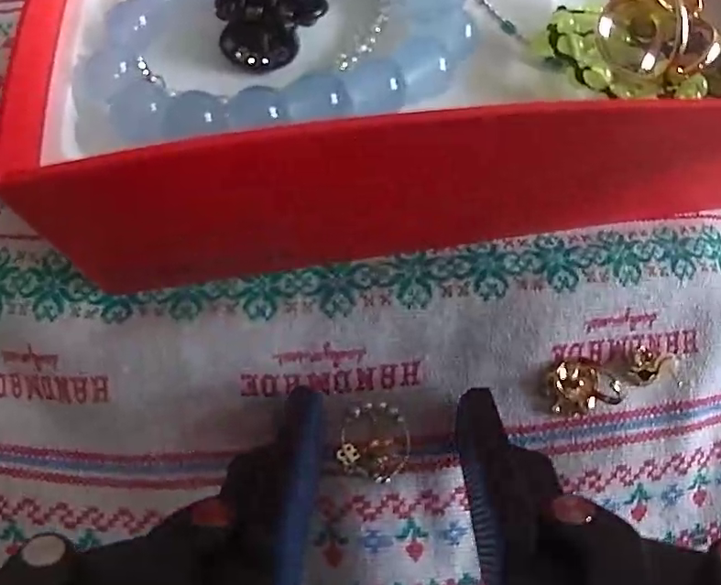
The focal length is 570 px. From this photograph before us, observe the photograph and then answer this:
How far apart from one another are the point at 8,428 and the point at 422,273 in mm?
102

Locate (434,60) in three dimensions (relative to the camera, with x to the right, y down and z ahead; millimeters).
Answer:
(14, -44, 99)

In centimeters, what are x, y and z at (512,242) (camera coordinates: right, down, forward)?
(3.5, -1.1, 12.6)

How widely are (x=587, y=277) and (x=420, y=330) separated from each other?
42mm

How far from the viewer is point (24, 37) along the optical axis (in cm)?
7.9

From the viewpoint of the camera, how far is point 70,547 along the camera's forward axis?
70 mm

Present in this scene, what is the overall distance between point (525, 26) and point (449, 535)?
0.367ft

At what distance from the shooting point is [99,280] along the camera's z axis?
0.366ft

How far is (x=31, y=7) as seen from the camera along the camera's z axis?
3.18 inches

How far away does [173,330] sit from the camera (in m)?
0.118

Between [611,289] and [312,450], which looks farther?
[611,289]

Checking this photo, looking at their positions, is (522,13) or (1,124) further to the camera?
(522,13)

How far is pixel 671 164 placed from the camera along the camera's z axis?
10.3 centimetres

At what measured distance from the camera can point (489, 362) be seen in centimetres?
12.1

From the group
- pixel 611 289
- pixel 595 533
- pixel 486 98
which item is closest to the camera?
pixel 595 533

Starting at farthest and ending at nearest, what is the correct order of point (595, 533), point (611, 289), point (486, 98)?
1. point (611, 289)
2. point (486, 98)
3. point (595, 533)

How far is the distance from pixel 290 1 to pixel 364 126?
0.041 m

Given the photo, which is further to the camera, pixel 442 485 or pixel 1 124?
pixel 442 485

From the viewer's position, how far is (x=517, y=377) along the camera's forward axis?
12.1cm

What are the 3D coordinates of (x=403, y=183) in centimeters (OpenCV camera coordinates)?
(0.7, -1.9, 9.5)

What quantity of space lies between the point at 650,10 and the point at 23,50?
0.122 meters

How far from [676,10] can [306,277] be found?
0.325 ft

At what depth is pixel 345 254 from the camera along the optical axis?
0.395ft
